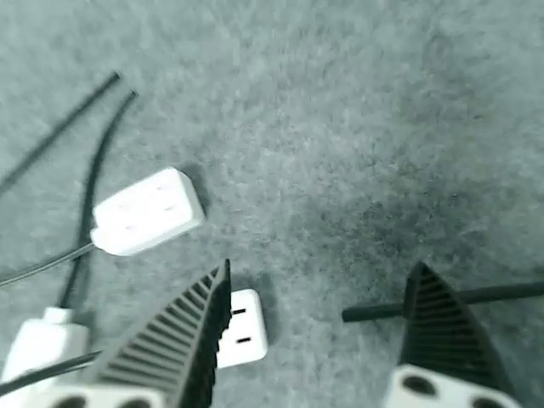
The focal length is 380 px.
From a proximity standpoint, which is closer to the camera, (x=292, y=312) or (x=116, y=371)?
(x=116, y=371)

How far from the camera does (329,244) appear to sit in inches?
7.27

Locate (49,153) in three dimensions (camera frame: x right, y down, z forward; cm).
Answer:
(-13.6, -3.2, 23.8)

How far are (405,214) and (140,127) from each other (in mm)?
156

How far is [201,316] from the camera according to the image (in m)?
0.10

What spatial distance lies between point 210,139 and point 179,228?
0.176ft

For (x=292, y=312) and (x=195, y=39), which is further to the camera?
(x=195, y=39)

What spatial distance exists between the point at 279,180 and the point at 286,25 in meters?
0.09

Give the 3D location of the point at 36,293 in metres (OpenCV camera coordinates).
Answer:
(-0.132, 0.050, 0.218)

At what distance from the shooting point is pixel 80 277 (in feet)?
0.70

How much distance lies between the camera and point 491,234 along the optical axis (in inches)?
6.65

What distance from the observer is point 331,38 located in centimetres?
21.1

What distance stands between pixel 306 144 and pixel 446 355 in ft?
0.44

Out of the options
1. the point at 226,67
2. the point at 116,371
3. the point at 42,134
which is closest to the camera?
the point at 116,371

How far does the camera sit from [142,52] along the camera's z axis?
0.24 metres

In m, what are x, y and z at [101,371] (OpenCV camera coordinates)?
(-0.035, 0.034, 0.079)

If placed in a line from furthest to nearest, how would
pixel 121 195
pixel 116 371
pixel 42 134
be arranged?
1. pixel 42 134
2. pixel 121 195
3. pixel 116 371

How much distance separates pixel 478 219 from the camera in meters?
0.17

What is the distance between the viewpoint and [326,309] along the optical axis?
177mm

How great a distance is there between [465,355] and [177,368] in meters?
0.06

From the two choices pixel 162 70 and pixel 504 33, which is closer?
pixel 504 33

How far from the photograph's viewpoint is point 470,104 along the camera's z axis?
7.24 inches

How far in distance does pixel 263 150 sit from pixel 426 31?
0.10 m
